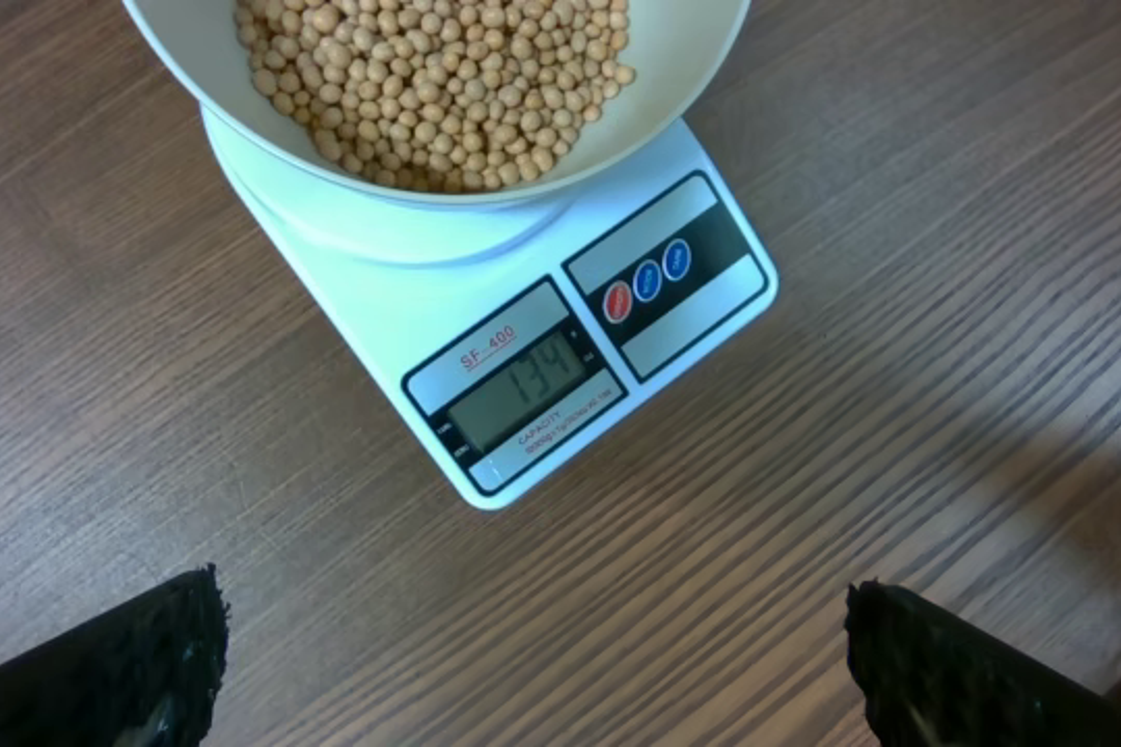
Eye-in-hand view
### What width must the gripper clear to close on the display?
0.8 in

